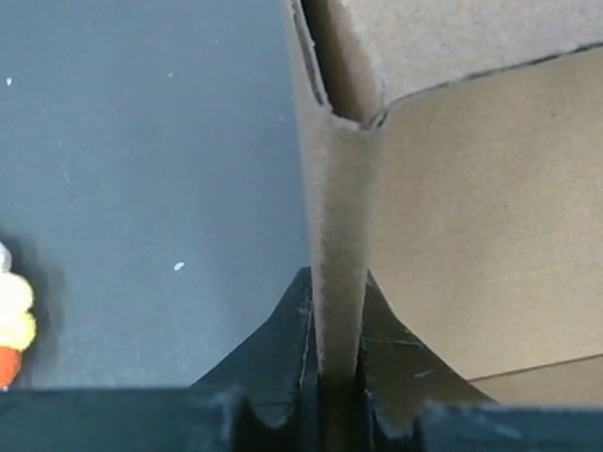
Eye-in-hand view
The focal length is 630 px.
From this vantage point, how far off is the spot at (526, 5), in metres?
About 0.072 metres.

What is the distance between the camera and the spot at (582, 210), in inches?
About 6.6 inches.

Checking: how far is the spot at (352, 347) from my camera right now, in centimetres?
About 8.9 centimetres.

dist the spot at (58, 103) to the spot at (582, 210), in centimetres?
About 20.4 centimetres.

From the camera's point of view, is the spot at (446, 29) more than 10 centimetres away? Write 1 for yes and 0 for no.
0

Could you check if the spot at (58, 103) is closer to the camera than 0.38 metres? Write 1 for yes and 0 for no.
1

